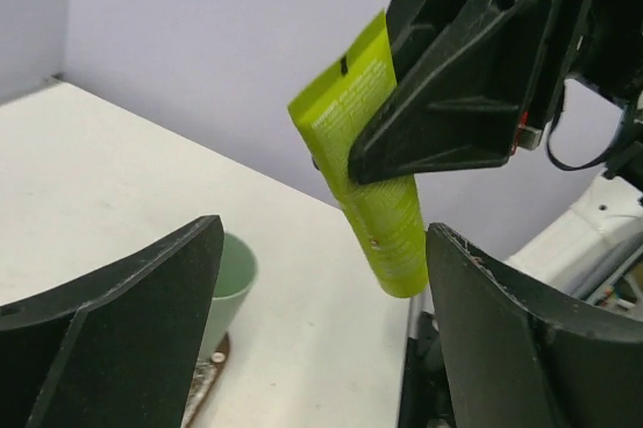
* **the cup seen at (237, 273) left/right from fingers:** Left: 3.6 inches
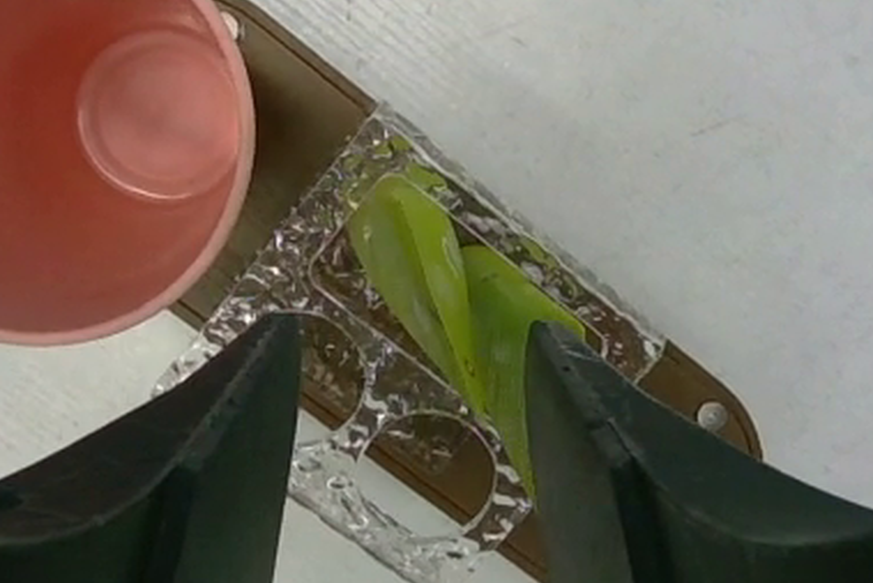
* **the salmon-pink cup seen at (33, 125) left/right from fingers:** Left: 4.5 inches
